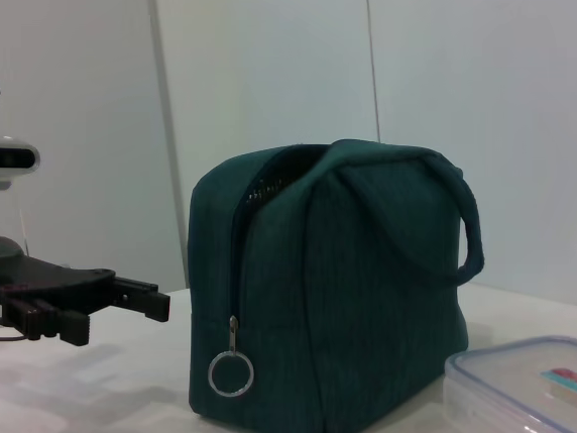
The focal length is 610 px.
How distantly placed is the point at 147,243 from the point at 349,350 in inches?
37.94

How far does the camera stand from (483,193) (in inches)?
26.60

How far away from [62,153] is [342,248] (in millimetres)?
946

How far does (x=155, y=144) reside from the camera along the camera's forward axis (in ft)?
4.199

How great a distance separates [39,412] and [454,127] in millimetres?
500

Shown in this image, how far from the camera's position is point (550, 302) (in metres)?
0.618

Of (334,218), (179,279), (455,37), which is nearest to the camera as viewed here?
(334,218)

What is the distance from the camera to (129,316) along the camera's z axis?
0.738 metres

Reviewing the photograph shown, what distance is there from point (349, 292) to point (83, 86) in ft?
3.185

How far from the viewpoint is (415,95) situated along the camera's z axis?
71.6 centimetres

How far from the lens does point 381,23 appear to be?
0.731 metres

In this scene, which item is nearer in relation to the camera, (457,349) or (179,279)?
(457,349)

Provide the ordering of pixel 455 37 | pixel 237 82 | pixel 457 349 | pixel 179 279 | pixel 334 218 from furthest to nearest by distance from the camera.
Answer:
pixel 179 279, pixel 237 82, pixel 455 37, pixel 457 349, pixel 334 218

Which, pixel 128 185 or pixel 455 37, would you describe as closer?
pixel 455 37

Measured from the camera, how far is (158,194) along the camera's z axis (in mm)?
1292

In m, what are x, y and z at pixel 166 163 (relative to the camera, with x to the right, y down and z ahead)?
(-0.258, -0.113, 1.296)

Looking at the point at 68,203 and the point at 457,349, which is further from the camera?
the point at 68,203

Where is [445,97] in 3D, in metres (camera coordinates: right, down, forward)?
(0.174, -0.132, 0.682)

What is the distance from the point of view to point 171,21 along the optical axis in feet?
3.865

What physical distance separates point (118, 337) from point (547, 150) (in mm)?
481

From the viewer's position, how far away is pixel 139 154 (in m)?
1.263

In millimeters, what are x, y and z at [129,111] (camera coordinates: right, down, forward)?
(-322, -213, 1246)

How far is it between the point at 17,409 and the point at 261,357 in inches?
9.55
